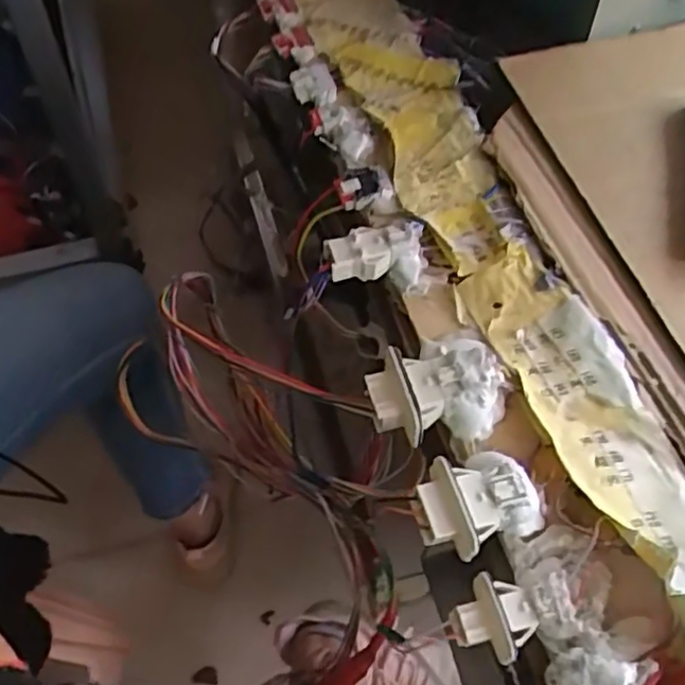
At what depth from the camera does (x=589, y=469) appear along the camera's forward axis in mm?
292

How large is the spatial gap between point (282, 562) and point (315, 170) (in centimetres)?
71.2

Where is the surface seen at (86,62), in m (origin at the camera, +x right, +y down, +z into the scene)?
(-0.477, -0.522, 1.275)

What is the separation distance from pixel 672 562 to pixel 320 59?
38.0 cm

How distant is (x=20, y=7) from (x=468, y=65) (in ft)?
1.535

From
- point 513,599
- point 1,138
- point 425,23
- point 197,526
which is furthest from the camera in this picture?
point 1,138

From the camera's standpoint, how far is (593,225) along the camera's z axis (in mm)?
380

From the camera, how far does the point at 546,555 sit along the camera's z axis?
281mm

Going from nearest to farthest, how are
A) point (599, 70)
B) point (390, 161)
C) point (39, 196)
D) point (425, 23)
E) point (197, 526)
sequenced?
1. point (390, 161)
2. point (599, 70)
3. point (425, 23)
4. point (197, 526)
5. point (39, 196)

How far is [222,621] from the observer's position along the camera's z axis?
1.029m

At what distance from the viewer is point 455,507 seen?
0.920 ft

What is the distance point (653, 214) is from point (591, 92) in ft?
0.334

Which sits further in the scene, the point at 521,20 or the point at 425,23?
the point at 521,20

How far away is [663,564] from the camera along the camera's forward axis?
10.25 inches

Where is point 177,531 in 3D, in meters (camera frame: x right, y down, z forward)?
(-0.241, 0.277, 1.002)

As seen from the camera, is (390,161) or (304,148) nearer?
(390,161)

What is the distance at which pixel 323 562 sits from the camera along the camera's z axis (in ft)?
3.308

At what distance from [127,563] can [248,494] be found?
22.6cm

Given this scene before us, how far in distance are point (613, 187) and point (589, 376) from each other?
0.127 m

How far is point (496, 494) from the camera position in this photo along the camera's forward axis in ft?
0.928

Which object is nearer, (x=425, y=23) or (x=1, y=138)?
(x=425, y=23)

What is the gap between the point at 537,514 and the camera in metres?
0.283

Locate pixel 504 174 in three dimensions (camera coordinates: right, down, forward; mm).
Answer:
(94, -97, 396)
